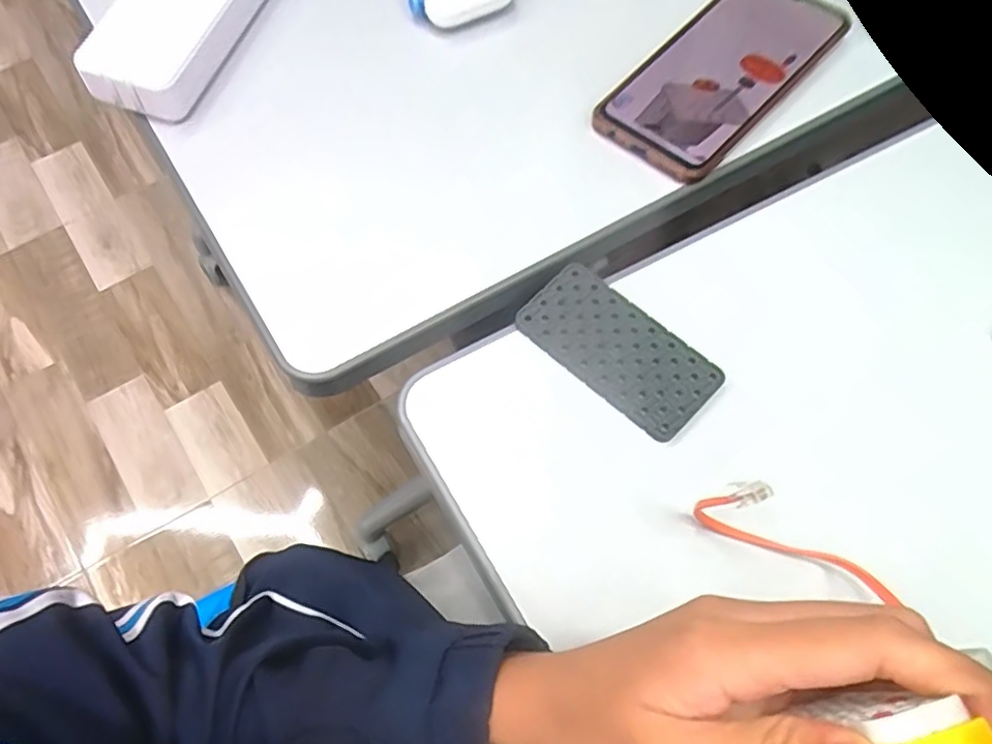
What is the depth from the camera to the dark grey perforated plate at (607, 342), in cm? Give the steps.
Edge pixels: (539, 291), (697, 413)
Actual size across the view ≈ 10.3 cm
Size in pixels = √((697 - 539)² + (413 - 291)²) = 200 px
Focal length ≈ 660 px
Depth = focal length · actual size / size in pixels = 660 · 10.3 / 200 = 34.0 cm
